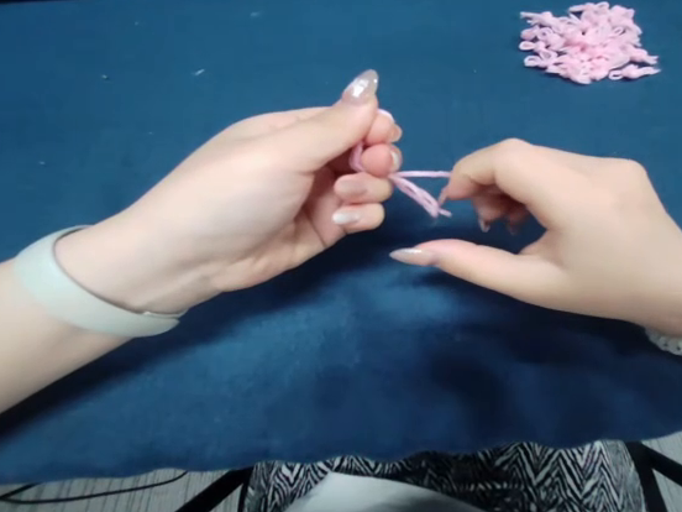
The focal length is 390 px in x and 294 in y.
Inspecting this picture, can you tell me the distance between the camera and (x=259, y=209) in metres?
0.13

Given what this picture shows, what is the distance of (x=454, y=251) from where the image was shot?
15.0cm

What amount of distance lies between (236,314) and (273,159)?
0.444 feet

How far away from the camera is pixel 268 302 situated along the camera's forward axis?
0.752 ft

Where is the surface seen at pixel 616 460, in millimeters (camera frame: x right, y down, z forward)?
(262, 259, 348)

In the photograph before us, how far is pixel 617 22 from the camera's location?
11.54 inches

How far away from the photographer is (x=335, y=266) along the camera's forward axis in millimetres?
232

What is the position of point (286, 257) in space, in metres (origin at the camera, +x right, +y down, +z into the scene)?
(-0.022, 0.001, 0.166)

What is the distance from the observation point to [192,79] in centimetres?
35.2

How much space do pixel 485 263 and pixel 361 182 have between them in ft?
0.21

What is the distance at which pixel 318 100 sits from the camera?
1.049ft

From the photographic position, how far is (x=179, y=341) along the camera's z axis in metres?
0.23

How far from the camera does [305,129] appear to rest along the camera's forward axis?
132 mm

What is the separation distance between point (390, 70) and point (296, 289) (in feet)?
0.86

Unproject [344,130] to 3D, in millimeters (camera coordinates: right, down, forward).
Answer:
(2, -58, 134)
